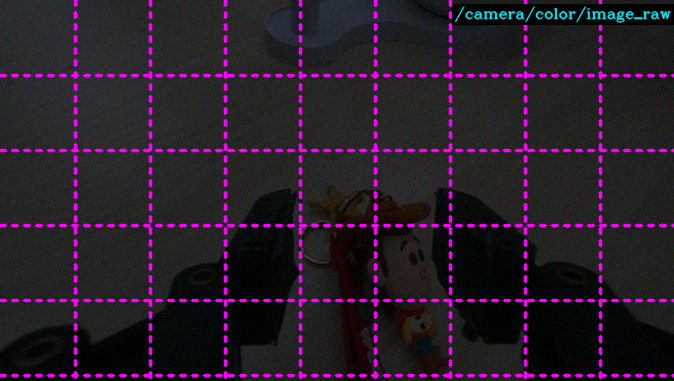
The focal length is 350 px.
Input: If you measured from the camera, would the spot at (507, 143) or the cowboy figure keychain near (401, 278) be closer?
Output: The cowboy figure keychain near (401, 278), I think.
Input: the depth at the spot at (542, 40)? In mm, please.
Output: 306 mm.
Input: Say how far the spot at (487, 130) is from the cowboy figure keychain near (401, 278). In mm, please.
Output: About 142 mm, straight-line.
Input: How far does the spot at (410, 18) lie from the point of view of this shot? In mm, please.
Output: I'd estimate 269 mm.
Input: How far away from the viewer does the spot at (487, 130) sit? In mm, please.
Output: I'd say 228 mm.
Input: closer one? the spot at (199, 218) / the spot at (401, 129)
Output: The spot at (199, 218), it seems.
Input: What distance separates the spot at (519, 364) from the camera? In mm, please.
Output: Maybe 147 mm.
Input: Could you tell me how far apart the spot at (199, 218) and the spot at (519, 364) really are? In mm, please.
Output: Somewhere around 160 mm.
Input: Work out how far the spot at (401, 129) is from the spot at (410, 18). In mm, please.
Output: Somewhere around 109 mm.
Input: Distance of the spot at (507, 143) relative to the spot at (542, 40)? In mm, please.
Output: The distance is about 151 mm.
